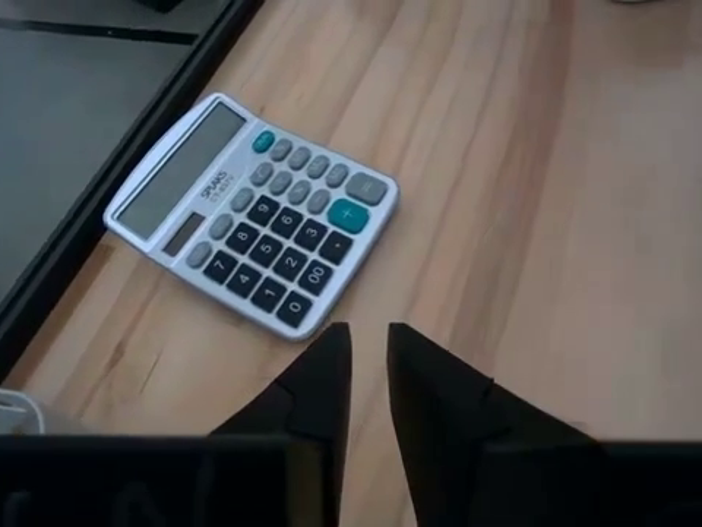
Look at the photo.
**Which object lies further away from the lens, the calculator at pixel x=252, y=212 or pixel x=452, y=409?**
calculator at pixel x=252, y=212

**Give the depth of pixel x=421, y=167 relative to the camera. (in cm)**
30.9

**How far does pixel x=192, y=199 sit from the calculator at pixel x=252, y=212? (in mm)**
41

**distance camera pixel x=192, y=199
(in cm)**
29.0

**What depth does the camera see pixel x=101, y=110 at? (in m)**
1.863

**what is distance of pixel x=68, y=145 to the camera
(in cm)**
179.2

